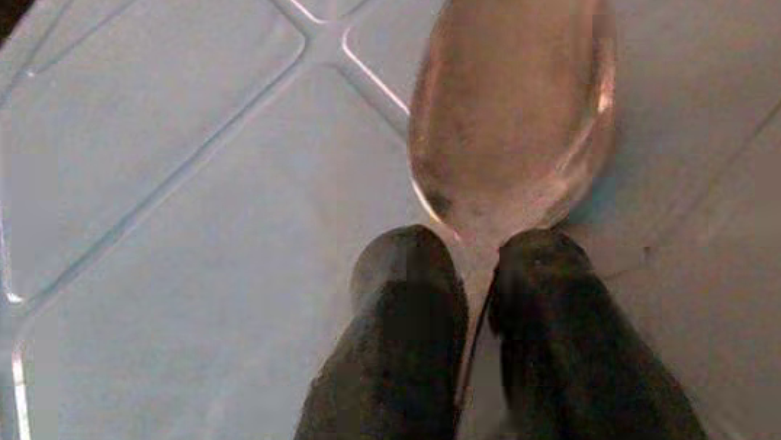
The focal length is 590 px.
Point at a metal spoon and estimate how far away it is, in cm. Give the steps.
Location: (511, 108)
Edges: (410, 158), (602, 163)
Apparent size = √((602 - 410)² + (163 - 158)²) = 192 px
True size ≈ 3.6 cm
Depth = focal length · true size / apparent size = 590 · 3.6 / 192 = 11.1 cm
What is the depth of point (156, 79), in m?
0.16
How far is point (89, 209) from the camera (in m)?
0.15
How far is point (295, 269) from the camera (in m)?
0.12
